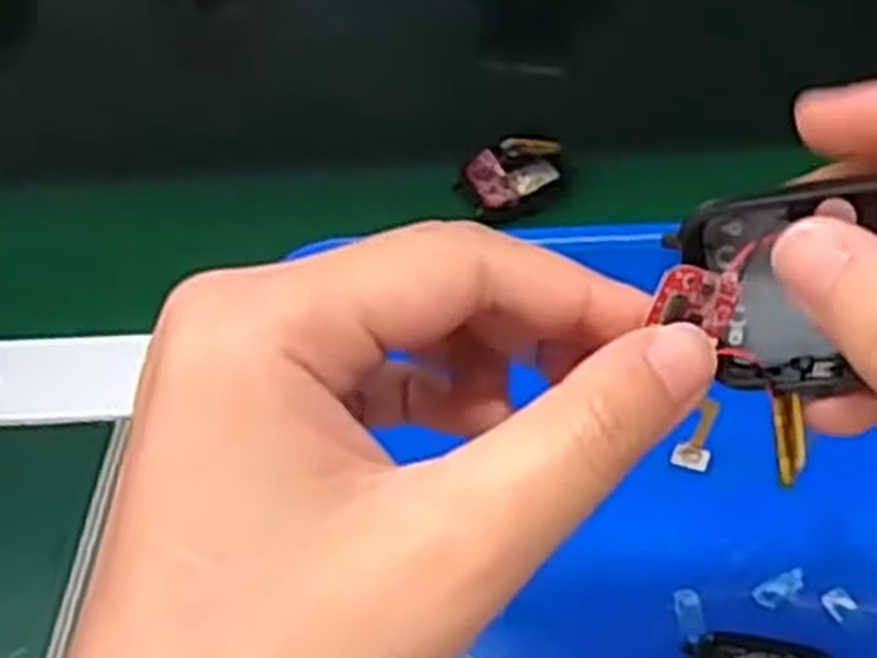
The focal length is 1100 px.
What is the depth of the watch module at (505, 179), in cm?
46.9
